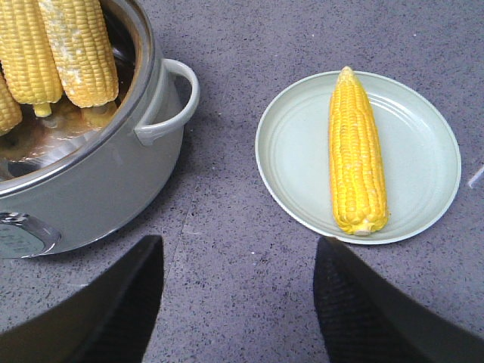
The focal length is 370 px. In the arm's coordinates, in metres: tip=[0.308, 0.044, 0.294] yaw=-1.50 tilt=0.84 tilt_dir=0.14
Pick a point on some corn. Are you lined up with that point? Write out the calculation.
Corn: at (357, 178)
Spot straight below the gripper: (256, 322)
Offset right in the image ≈ 0.089 m
Offset up in the image ≈ 0.115 m
Image right, in the arm's axes = (cos(yaw), sin(yaw)) = (cos(-1.50), sin(-1.50)) = (0.071, -0.997)
Image up, in the arm's axes = (-sin(yaw), cos(yaw)) = (0.997, 0.071)
Move = offset right × image right + offset up × image up = 0.089 × (0.071, -0.997) + 0.115 × (0.997, 0.071) = (0.121, -0.081) m
Goal = tip + move = (0.308, 0.044) + (0.121, -0.081) = (0.429, -0.037) m
Distance to move = √(0.121² + (-0.081)²) = 0.146 m
Lined up (within 0.02 m)? 0.146 ≥ 0.02, so no
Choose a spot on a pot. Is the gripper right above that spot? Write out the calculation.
Pot: at (61, 204)
Spot straight below the gripper: (256, 322)
Offset right in the image ≈ -0.138 m
Offset up in the image ≈ 0.070 m
Image right, in the arm's axes = (cos(yaw), sin(yaw)) = (cos(-1.50), sin(-1.50)) = (0.071, -0.997)
Image up, in the arm's axes = (-sin(yaw), cos(yaw)) = (0.997, 0.071)
Move = offset right × image right + offset up × image up = -0.138 × (0.071, -0.997) + 0.070 × (0.997, 0.071) = (0.060, 0.143) m
Goal = tip + move = (0.308, 0.044) + (0.060, 0.143) = (0.368, 0.187) m
Distance to move = √(0.060² + 0.143²) = 0.155 m
Lined up (within 0.02 m)? 0.155 ≥ 0.02, so no
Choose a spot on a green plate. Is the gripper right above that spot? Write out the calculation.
Green plate: at (420, 154)
Spot straight below the gripper: (256, 322)
Offset right in the image ≈ 0.167 m
Offset up in the image ≈ 0.160 m
Image right, in the arm's axes = (cos(yaw), sin(yaw)) = (cos(-1.50), sin(-1.50)) = (0.071, -0.997)
Image up, in the arm's axes = (-sin(yaw), cos(yaw)) = (0.997, 0.071)
Move = offset right × image right + offset up × image up = 0.167 × (0.071, -0.997) + 0.160 × (0.997, 0.071) = (0.171, -0.155) m
Goal = tip + move = (0.308, 0.044) + (0.171, -0.155) = (0.479, -0.111) m
Distance to move = √(0.171² + (-0.155)²) = 0.231 m
Lined up (within 0.02 m)? 0.231 ≥ 0.02, so no
